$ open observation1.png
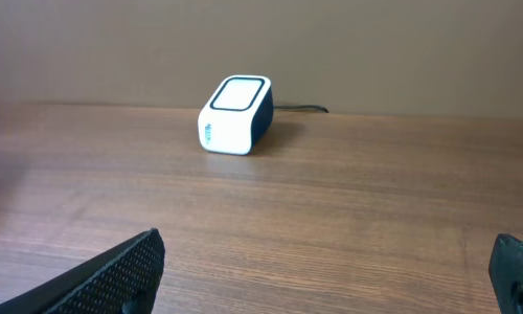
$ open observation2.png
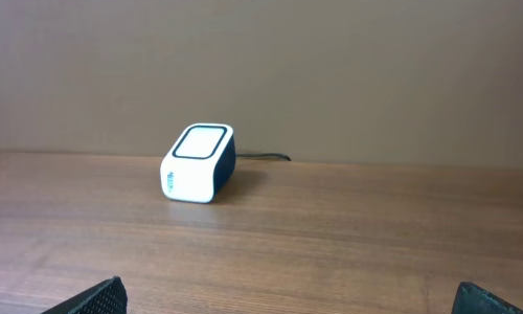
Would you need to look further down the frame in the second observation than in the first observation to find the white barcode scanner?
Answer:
yes
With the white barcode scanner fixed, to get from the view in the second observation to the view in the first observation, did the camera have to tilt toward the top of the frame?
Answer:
no
